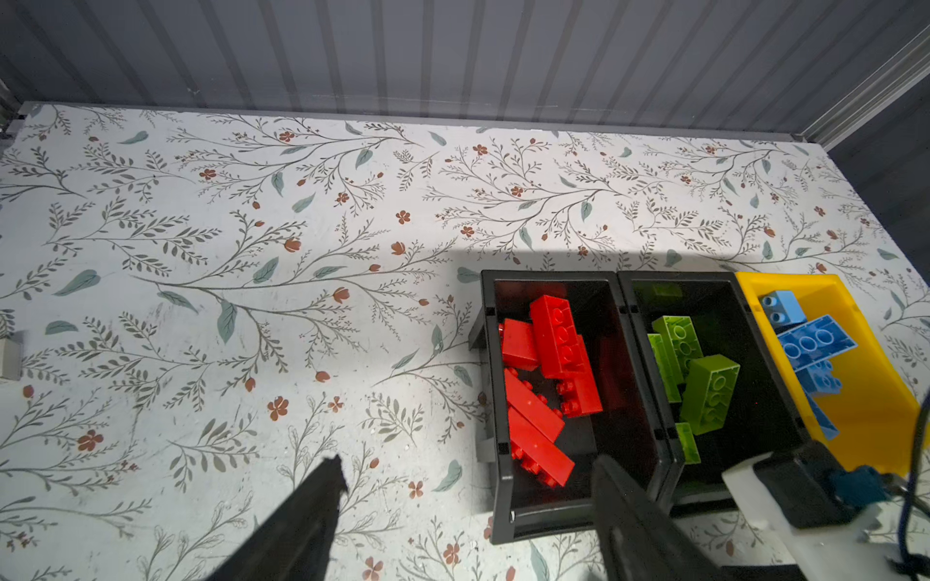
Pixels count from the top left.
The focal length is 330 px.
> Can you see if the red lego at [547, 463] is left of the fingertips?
no
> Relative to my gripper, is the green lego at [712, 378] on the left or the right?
right
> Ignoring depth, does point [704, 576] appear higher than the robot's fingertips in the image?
no
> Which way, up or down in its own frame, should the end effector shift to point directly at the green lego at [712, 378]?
down
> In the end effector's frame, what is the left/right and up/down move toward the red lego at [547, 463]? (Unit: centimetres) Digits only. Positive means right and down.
[6.4, 13.7]
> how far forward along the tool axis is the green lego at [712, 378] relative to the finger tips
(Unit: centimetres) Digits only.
15.8
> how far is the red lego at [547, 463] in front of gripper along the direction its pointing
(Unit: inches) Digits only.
4.2
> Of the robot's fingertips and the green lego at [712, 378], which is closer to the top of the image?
the green lego at [712, 378]
